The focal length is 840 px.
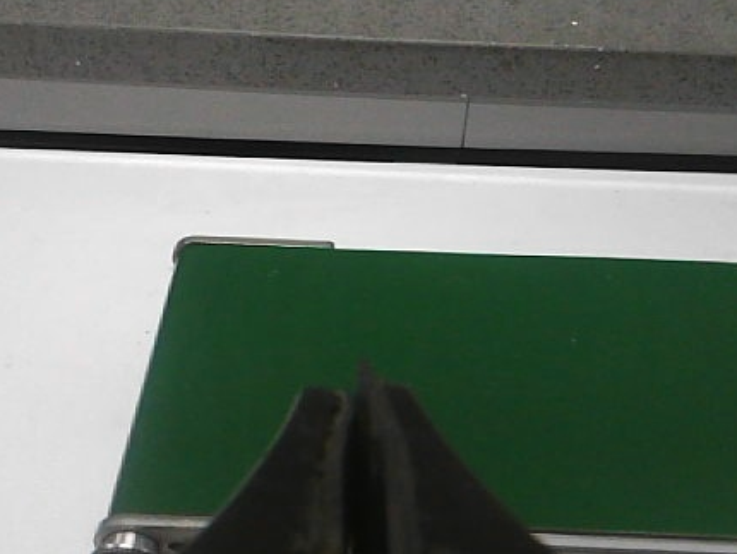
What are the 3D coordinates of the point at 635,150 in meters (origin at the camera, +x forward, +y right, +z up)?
(0.590, 0.186, 0.089)

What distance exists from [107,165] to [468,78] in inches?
9.89

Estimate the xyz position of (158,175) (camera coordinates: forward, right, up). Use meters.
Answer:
(0.566, -0.142, 0.069)

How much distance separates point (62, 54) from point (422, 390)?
13.28 inches

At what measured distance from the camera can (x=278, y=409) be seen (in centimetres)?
34.8

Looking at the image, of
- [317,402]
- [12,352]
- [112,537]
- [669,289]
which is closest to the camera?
[317,402]

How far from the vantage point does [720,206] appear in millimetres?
567

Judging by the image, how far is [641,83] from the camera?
0.544m

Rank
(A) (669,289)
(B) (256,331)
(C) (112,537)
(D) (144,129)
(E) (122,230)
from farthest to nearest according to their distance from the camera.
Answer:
(D) (144,129), (E) (122,230), (A) (669,289), (B) (256,331), (C) (112,537)

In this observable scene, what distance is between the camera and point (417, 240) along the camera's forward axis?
529 millimetres

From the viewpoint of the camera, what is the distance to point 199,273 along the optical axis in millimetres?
402

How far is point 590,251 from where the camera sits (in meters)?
0.529

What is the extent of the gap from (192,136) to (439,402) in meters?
0.314

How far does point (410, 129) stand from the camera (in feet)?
1.894

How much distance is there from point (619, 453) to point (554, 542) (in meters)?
0.049

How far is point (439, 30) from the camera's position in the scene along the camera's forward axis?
1.750 ft

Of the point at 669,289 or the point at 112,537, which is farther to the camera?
the point at 669,289

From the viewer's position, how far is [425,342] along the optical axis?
0.378 meters

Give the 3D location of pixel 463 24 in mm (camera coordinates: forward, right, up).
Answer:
(538, 61, 162)

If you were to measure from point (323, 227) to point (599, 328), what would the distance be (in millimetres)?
206

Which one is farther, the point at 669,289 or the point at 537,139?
the point at 537,139

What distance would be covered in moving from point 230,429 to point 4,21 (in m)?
0.330

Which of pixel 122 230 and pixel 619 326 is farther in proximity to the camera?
pixel 122 230
